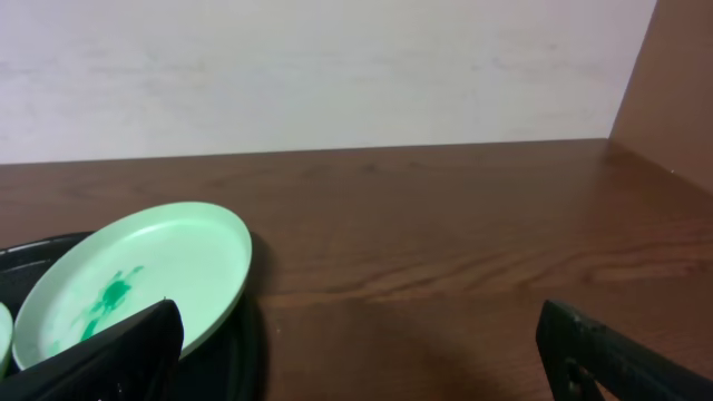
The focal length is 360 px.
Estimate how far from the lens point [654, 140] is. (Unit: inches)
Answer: It's 22.6 in away.
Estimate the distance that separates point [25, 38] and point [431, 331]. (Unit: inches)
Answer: Just about 24.9 in.
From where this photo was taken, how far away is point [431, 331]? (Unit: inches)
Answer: Somewhere near 11.4 in.
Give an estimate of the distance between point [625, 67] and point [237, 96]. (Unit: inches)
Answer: approx 25.0 in
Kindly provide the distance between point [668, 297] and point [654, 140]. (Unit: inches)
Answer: My estimate is 14.8 in.
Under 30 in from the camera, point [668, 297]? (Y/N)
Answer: Y
